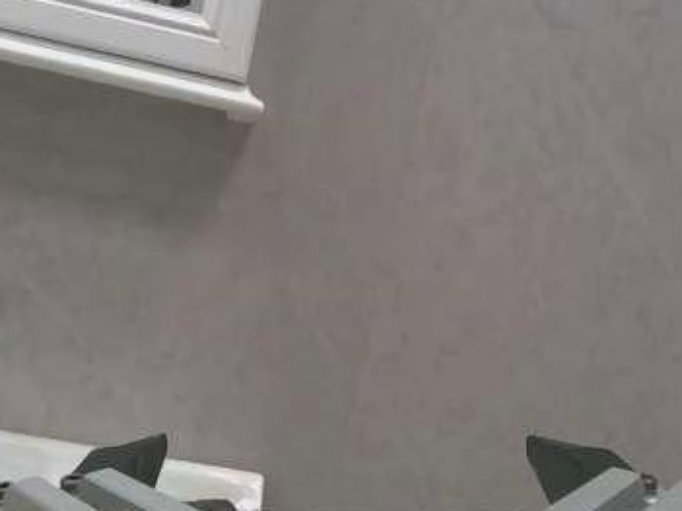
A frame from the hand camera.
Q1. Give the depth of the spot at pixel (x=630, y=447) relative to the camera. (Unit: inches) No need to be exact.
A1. Looks like 34 inches.

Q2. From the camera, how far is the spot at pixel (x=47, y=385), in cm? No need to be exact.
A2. Somewhere near 76 centimeters.

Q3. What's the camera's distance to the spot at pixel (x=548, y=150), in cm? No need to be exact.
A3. 81 centimeters, roughly.

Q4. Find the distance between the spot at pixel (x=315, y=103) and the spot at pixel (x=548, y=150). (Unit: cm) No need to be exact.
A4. Close to 25 centimeters.

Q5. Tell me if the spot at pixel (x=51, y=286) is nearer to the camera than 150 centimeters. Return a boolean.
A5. True

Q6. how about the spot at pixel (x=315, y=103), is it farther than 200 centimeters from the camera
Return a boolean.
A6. False

